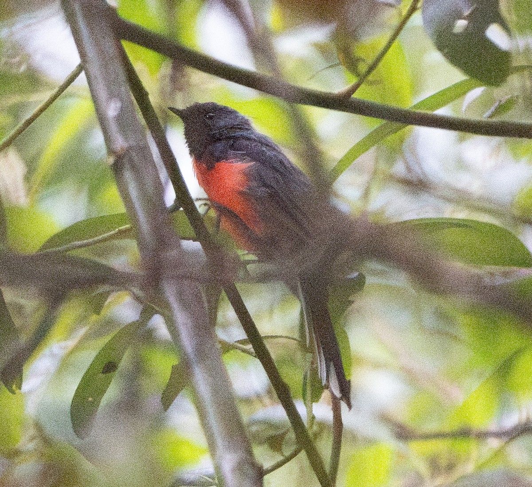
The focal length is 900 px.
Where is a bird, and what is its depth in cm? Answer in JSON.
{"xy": [271, 216], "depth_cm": 40.3}
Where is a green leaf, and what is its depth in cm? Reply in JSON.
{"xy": [108, 230], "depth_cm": 33.6}
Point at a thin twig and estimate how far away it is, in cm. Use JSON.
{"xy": [89, 241], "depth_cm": 32.1}
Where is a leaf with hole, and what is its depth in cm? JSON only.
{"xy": [101, 377], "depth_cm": 33.4}
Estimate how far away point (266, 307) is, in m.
0.35
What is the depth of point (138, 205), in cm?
27.2
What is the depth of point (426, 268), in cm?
28.9
